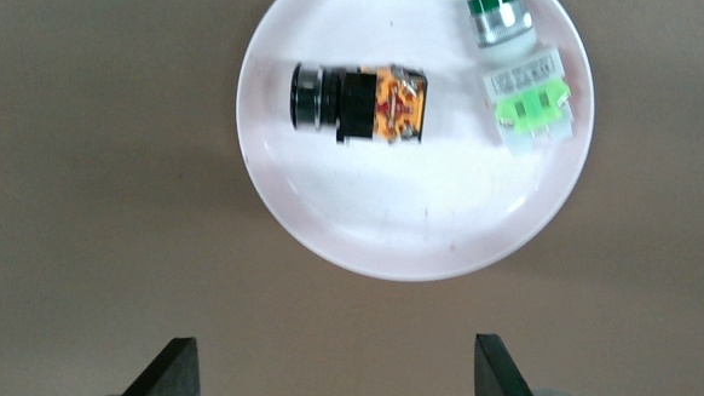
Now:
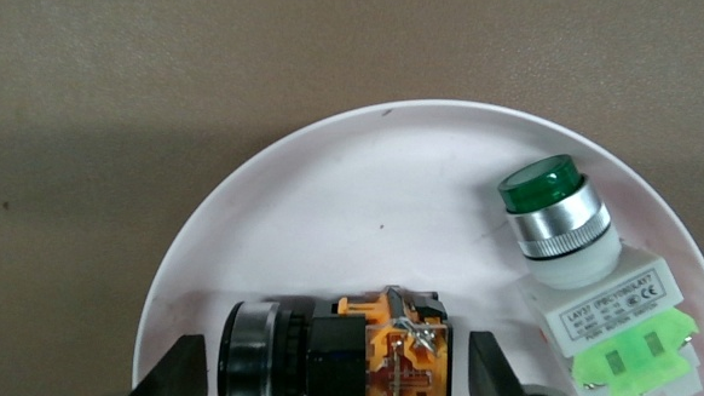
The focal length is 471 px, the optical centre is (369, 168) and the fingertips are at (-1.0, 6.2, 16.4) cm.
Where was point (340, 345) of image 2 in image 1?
[361, 86]
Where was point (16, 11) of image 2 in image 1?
out of view
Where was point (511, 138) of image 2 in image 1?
out of view
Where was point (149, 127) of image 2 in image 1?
out of view
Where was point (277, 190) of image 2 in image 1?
out of view
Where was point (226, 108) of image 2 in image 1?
out of view
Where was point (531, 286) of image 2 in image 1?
[480, 67]
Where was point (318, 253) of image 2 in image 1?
[350, 38]
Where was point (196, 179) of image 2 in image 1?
out of view
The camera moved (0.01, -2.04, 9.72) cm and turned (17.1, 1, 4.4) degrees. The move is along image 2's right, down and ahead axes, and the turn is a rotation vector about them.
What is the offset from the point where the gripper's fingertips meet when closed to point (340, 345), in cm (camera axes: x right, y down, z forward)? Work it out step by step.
In image 1: (361, 86)
Lens distortion: small
Corrected for the turn = (361, 86) rotated by (-17.1, -1, -4.4) degrees = (352, 229)
Parallax in y = 229 - 345 = -116 px
Pixels from centre = 229 - 168 = 61 px
Depth = (focal length * move down - pixels from centre * move ahead) / parallax = (471 * (-2.04) - 61 * 9.72) / (-116) = (-960.84 - 592.92) / (-116) = -1553.76 / (-116) = 13.4 cm
Right of the camera = (x - centre x) * depth / focal length = (340 - 369) * 13.4 / 471 = -0.8 cm
Down from the camera = (y - centre y) * depth / focal length = (345 - 168) * 13.4 / 471 = 5.0 cm
From the fingertips = (right, down, depth) - fingertips = (-0.8, 5.0, 13.4) - (-1.0, 6.2, 16.4) = (0.2, -1.2, -3.0) cm
Is that point where the fingertips would close? maybe
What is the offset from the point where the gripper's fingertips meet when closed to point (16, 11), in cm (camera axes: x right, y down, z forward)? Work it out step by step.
In image 1: out of view, so can't triangulate
Depth: about 15.5 cm
Right of the camera: about -11.8 cm
Down from the camera: about -5.2 cm
From the fingertips = (right, down, depth) - fingertips = (-11.8, -5.2, 15.5) - (-1.0, 6.2, 16.4) = (-10.8, -11.4, -0.9) cm
Is that point where the fingertips would close? no
